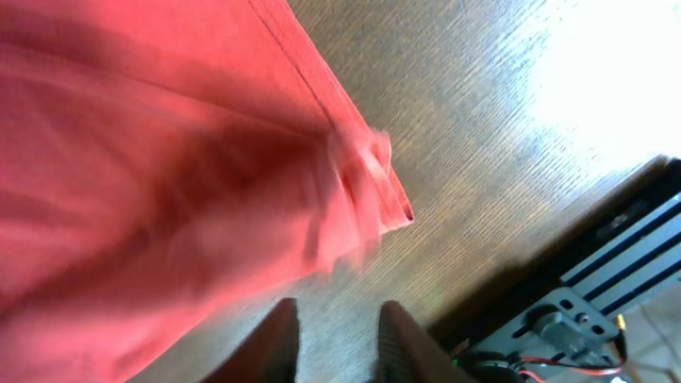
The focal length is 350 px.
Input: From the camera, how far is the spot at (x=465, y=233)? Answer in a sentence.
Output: It's about 24.4 centimeters away.
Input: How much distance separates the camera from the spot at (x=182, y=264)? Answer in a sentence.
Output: I'd say 26.4 centimeters.
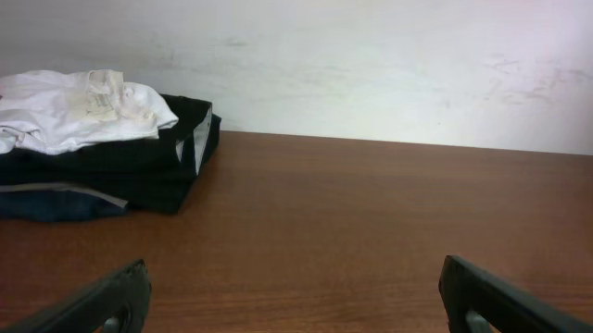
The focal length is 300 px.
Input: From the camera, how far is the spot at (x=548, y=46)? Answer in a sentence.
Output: It's about 61.4 centimeters away.
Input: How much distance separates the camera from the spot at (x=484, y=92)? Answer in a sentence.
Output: I'd say 64.4 centimeters.
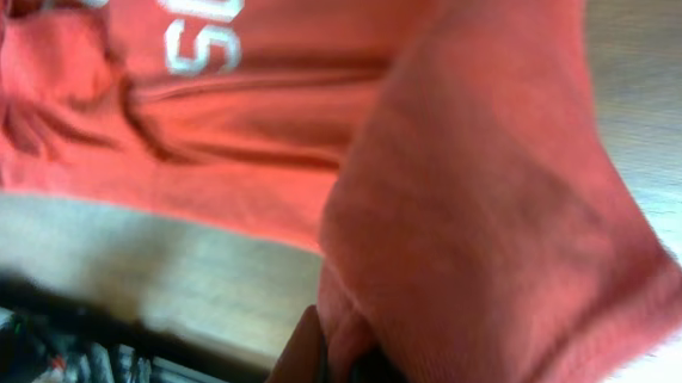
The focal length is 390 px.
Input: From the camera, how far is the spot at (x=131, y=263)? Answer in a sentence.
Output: It's about 33.6 centimeters away.
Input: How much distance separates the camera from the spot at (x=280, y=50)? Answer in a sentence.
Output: I'd say 22.2 centimeters.
